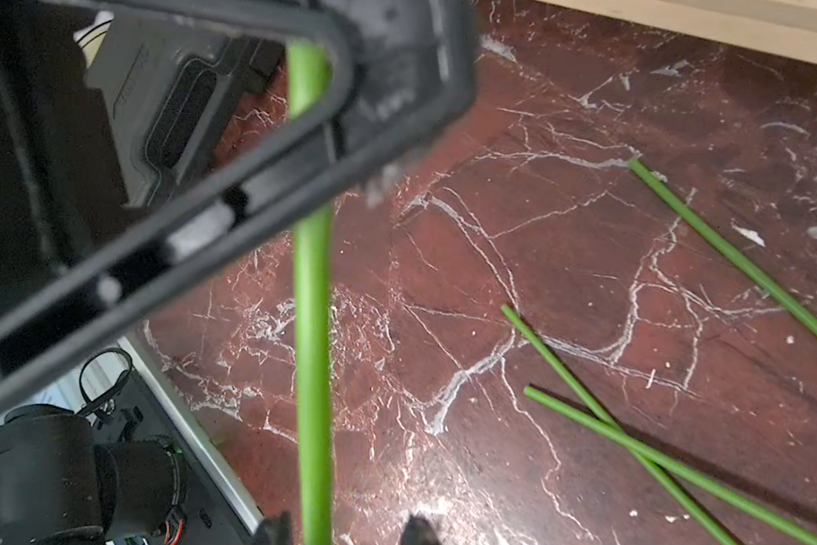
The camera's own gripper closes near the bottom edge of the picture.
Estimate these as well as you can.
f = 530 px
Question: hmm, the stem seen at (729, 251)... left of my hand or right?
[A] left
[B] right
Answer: B

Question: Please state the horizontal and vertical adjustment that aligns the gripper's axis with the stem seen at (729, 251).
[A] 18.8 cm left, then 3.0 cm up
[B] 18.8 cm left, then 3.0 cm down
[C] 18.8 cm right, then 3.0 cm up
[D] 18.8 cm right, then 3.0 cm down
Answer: D

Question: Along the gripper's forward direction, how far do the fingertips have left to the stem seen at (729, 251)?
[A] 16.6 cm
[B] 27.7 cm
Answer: A

